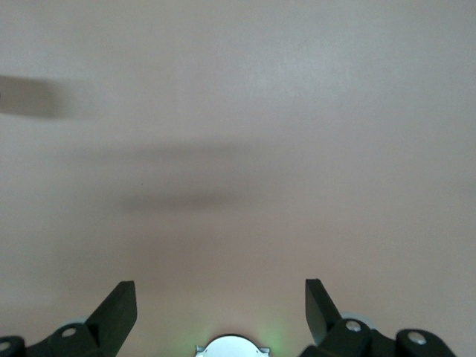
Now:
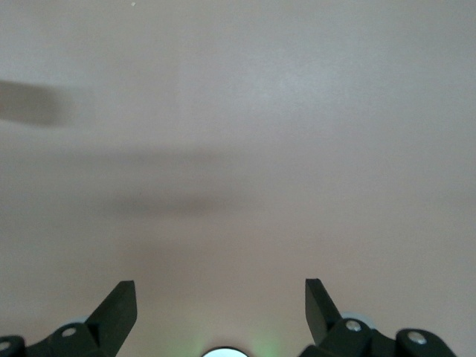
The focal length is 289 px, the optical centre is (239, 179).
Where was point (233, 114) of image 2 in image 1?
[231, 101]
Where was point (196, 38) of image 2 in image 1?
[191, 24]
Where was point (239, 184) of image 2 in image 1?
[239, 173]
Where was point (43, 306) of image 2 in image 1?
[54, 295]
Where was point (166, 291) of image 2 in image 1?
[171, 281]
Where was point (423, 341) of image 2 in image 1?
on the gripper
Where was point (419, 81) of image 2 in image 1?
[426, 59]
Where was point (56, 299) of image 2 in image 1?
[65, 289]
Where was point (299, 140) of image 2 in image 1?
[299, 125]
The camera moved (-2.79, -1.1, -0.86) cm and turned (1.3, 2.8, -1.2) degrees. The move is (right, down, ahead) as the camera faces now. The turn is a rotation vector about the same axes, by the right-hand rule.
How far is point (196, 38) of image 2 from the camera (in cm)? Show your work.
Same point in image 1: (191, 24)
Lens distortion: small
Without the rotation = (191, 24) rotated by (-1.3, -2.8, 1.2) degrees = (180, 30)
Parallax in x = 180 − 196 = -16 px
Pixels from centre = 180 − 239 = -59 px
Depth = (focal length × move right − pixels from centre × move ahead) / parallax = (289 × (-2.79) − (-59) × (-0.86)) / (-16) = (-806.31 − 50.74) / (-16) = -857.05 / (-16) = 53.6 cm
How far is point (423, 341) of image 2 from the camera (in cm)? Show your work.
Same point in image 1: it moves with the camera, so can't triangulate
Estimated depth ≈ 9.2 cm
